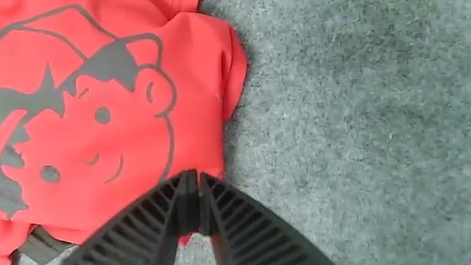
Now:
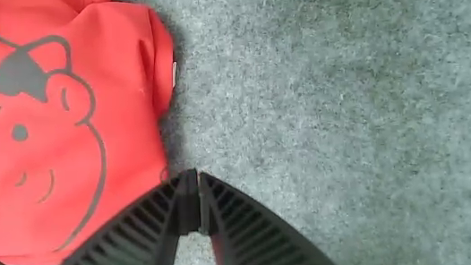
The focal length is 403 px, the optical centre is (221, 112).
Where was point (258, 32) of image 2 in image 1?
[322, 64]
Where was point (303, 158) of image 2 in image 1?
[344, 187]
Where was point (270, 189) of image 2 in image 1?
[309, 211]
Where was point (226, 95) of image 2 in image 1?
[283, 116]
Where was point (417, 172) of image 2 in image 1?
[450, 219]
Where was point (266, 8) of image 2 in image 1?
[334, 43]
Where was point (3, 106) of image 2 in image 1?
[91, 88]
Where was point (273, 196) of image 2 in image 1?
[311, 218]
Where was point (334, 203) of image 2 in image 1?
[367, 235]
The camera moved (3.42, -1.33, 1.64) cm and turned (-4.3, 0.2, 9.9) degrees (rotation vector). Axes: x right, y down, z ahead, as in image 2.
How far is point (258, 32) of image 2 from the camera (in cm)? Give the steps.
Match in image 1: (322, 64)
Lens distortion: small
Without the rotation = (322, 64) rotated by (4.3, -0.2, -9.9) degrees = (309, 16)
Shift in x = 309 - 258 = 51 px
Pixels from centre = 309 - 221 = 88 px
Depth = (focal length · move right - pixels from centre · move ahead) / shift = (403 · 3.42 - 88 · 1.64) / 51 = (1378.26 - 144.32) / 51 = 1233.94 / 51 = 24.2 cm
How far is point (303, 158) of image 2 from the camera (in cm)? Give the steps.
Match in image 1: (344, 187)
Lens distortion: small
Without the rotation = (344, 187) rotated by (4.3, -0.2, -9.9) degrees = (350, 134)
Shift in x = 350 - 303 = 47 px
Pixels from centre = 350 - 221 = 129 px
Depth = (focal length · move right - pixels from centre · move ahead) / shift = (403 · 3.42 - 129 · 1.64) / 47 = (1378.26 - 211.56) / 47 = 1166.7 / 47 = 24.8 cm
